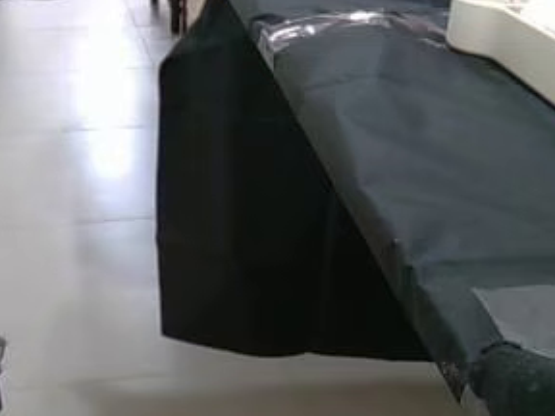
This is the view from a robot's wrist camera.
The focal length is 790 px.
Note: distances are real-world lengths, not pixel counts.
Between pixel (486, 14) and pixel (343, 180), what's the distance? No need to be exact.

around 22 centimetres

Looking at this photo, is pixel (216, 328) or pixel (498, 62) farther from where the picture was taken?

pixel (216, 328)

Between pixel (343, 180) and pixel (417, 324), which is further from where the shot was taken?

pixel (343, 180)

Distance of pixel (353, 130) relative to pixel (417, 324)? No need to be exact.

around 15 centimetres

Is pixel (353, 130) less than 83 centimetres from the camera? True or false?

true

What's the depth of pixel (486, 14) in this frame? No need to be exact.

around 55 centimetres

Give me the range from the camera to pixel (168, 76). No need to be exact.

around 85 centimetres

